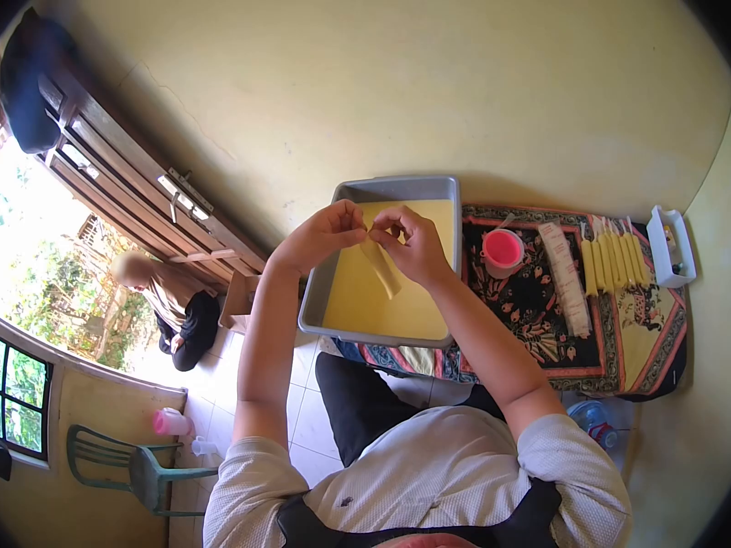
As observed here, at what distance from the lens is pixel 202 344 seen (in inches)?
60.76

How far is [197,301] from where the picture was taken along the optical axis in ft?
4.860

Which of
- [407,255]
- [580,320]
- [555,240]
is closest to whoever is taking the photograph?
[407,255]

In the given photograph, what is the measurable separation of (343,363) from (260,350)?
0.329 metres

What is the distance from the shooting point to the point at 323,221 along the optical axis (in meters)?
0.406

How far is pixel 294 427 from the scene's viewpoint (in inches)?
48.40

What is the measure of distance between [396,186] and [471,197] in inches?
8.37

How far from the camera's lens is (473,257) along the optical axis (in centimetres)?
62.0

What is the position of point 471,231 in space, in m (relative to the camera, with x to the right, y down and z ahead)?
(0.260, -0.103, 0.653)

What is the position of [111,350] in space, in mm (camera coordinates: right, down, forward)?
(-4582, 1373, 3364)

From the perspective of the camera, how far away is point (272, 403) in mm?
428

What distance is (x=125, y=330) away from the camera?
3.985 meters

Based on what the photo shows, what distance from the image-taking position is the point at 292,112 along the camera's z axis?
1.848ft

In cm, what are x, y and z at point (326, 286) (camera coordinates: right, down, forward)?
(-8.7, 2.7, 62.2)

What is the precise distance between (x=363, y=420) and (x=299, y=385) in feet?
2.612

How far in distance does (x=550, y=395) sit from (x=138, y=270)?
1897 mm

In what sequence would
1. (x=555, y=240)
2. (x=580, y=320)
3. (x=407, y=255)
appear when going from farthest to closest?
(x=555, y=240) → (x=580, y=320) → (x=407, y=255)

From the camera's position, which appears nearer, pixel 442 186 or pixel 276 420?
pixel 276 420

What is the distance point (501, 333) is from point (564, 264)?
325mm

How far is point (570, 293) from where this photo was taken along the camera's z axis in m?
0.504

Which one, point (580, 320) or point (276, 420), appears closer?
point (276, 420)

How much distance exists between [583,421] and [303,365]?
134.0cm
